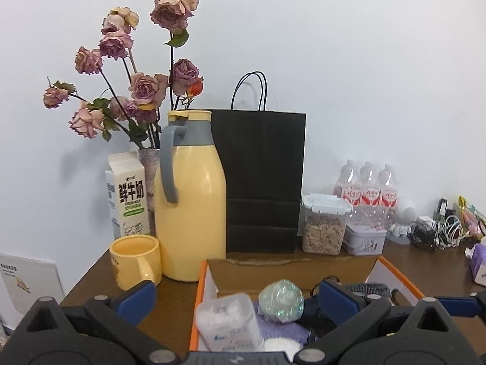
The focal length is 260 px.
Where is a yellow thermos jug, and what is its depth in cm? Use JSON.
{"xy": [189, 181], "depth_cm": 41.9}
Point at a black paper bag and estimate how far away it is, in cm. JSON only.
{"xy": [259, 145], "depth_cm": 54.6}
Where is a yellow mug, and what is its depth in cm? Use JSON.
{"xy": [136, 259], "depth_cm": 40.5}
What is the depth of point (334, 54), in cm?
55.7
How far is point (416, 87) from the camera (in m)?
0.568
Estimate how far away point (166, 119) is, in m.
0.569
